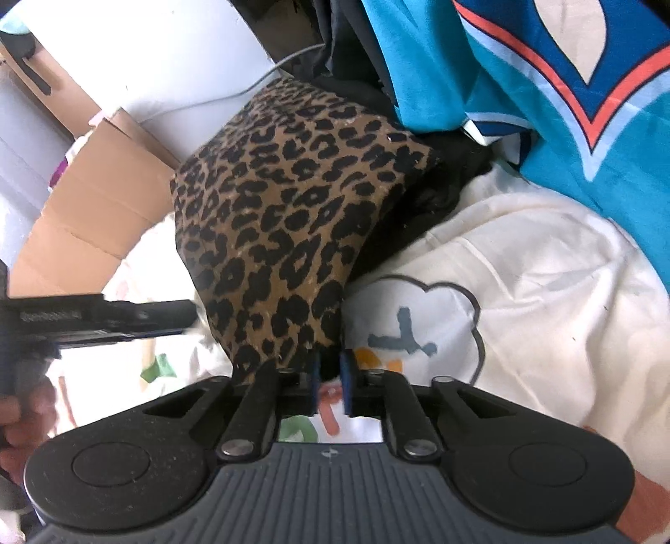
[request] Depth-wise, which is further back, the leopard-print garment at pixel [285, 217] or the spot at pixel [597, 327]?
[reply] I'd go with the leopard-print garment at pixel [285, 217].
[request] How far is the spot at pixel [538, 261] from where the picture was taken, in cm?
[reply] Somewhere near 17.0 cm.
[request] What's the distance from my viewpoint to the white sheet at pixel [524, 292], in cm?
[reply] 16.4 cm from the camera.
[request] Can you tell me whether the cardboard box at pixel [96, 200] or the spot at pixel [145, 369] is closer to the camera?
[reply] The spot at pixel [145, 369] is nearer the lens.
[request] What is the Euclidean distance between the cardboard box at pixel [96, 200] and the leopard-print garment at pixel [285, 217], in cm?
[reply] It comes to 40.0 cm.
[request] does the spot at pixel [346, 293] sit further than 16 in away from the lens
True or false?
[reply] False
